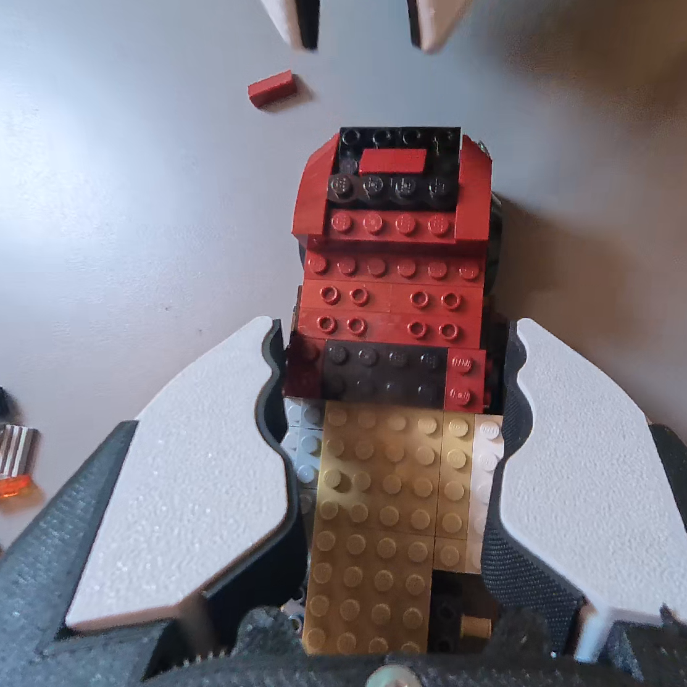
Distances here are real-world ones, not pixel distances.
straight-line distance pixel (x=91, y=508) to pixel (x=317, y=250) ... 82mm
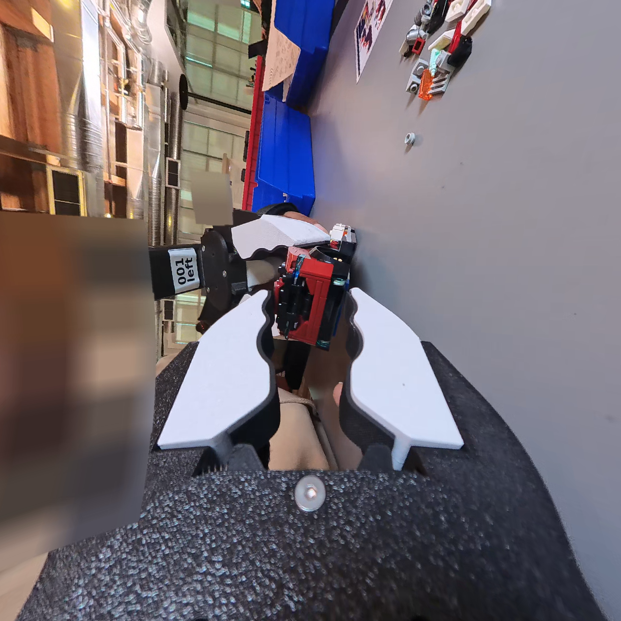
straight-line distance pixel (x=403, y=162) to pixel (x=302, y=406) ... 283mm
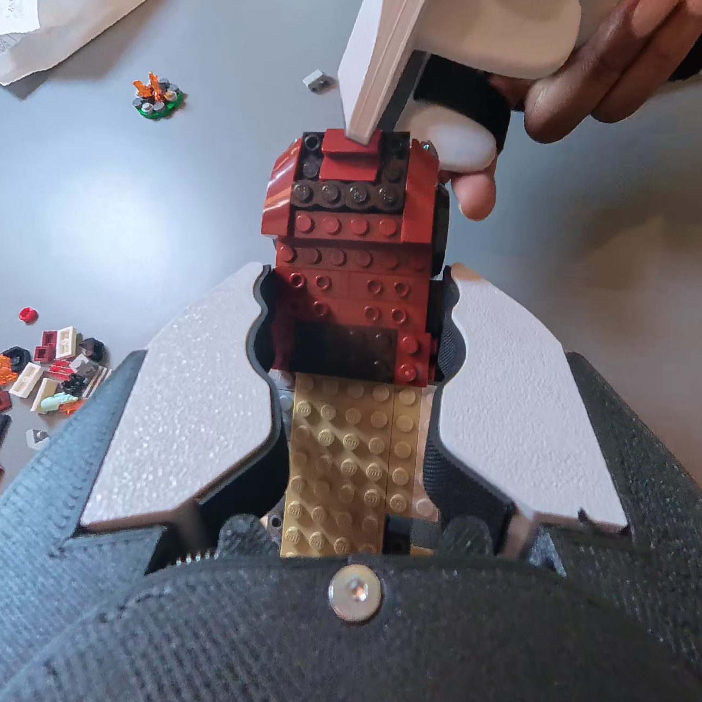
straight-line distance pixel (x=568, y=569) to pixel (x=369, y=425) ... 73mm
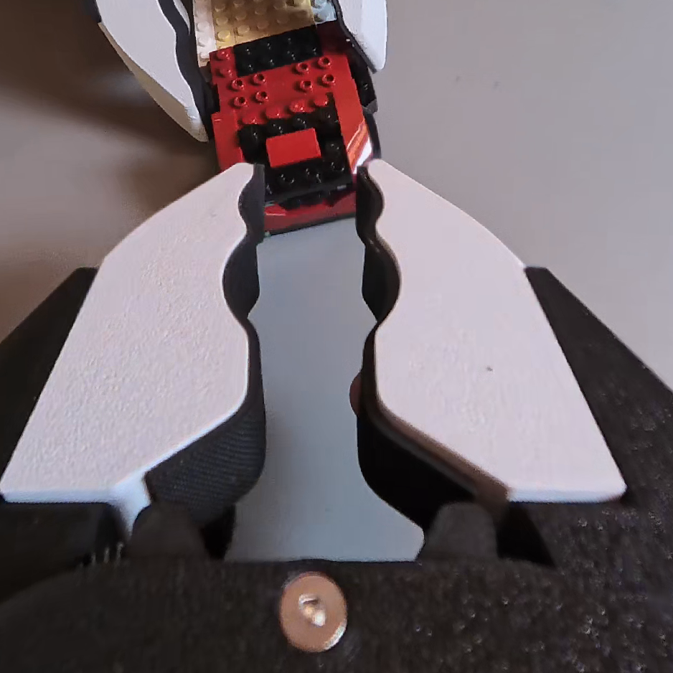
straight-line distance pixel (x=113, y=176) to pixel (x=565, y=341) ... 194mm
